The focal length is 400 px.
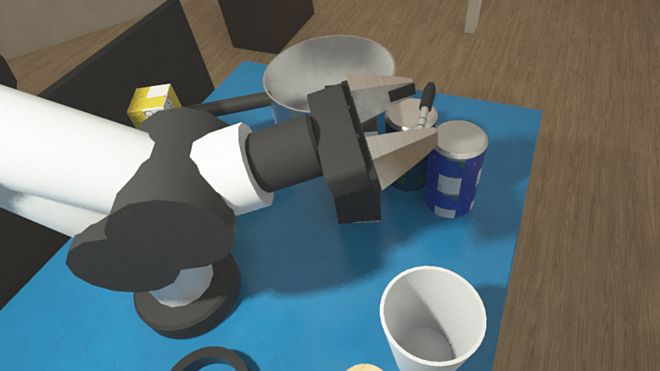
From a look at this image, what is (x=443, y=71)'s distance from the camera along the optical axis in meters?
1.958

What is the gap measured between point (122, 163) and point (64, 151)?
3.8 cm

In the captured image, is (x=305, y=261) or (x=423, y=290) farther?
(x=305, y=261)

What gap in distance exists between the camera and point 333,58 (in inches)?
27.57

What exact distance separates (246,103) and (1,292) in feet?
1.681

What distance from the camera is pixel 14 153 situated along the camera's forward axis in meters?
0.280

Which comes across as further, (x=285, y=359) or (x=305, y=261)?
(x=305, y=261)

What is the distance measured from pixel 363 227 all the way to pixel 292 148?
0.875 ft

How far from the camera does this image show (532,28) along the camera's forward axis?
83.14 inches

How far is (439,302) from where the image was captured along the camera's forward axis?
1.350 ft

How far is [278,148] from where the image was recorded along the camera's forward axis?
0.314 meters

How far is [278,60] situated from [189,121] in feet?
1.143

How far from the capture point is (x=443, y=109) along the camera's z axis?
27.28 inches

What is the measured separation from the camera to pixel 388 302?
378 mm

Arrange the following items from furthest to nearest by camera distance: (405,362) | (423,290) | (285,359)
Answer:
(285,359), (423,290), (405,362)

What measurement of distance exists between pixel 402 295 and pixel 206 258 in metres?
0.191

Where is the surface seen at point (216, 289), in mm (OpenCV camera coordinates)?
(-135, 123, 479)

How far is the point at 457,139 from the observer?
0.472 metres

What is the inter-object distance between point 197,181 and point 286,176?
2.66 inches

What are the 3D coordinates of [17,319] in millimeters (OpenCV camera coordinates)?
(-405, 174, 523)

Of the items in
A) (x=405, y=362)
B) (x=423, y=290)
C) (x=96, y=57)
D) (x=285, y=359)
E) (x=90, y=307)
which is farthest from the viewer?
(x=96, y=57)

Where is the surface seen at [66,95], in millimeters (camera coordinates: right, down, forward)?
(-438, -150, 673)

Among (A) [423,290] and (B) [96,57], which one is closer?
(A) [423,290]
